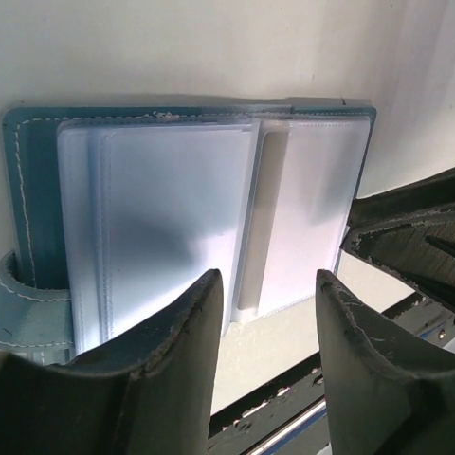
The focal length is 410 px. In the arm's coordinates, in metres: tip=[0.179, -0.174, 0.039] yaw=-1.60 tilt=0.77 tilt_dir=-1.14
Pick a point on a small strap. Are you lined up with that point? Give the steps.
Small strap: at (28, 324)
Spot straight below the gripper: (224, 245)
Offset right in the image ≈ -0.073 m
Offset up in the image ≈ 0.010 m, ignoring height (the point only appears below the landing spot because of the viewpoint)
Image right, in the arm's axes = (cos(yaw), sin(yaw)) = (cos(-1.60), sin(-1.60)) = (-0.029, -1.000)
Image up, in the arm's axes = (-sin(yaw), cos(yaw)) = (1.000, -0.029)
Move = offset right * image right + offset up * image up = -0.073 * (-0.029, -1.000) + 0.010 * (1.000, -0.029) = (0.012, 0.073) m
Goal = tip + move = (0.179, -0.174) + (0.012, 0.073) = (0.191, -0.101) m
Length of the move = sqrt(0.012^2 + 0.073^2) = 0.074 m
Lined up (within 0.02 m)? 0.074 >= 0.02, so no
